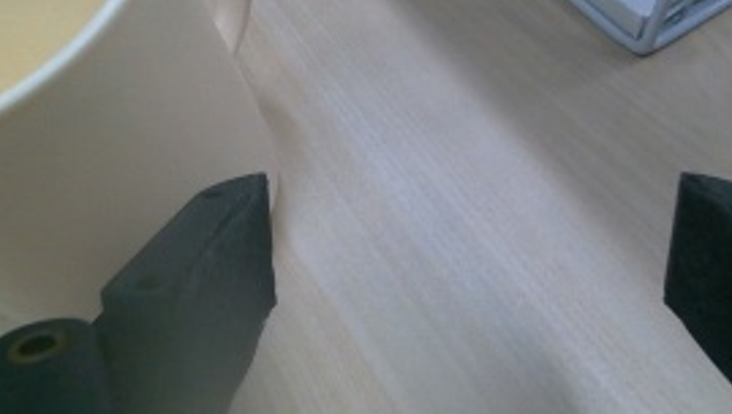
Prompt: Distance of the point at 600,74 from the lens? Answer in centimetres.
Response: 18.7 centimeters.

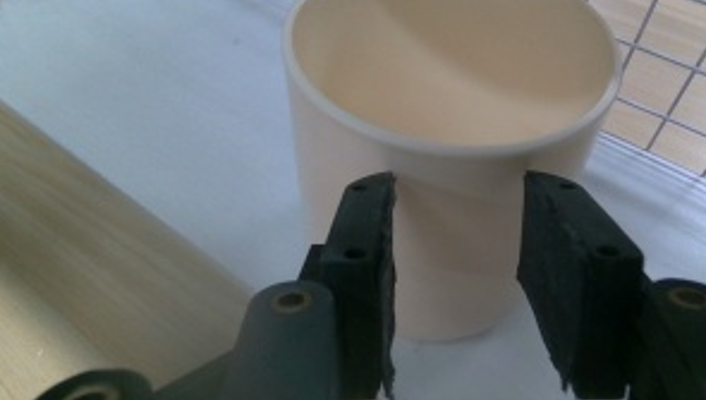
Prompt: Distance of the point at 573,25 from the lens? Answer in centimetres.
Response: 14.2 centimeters.

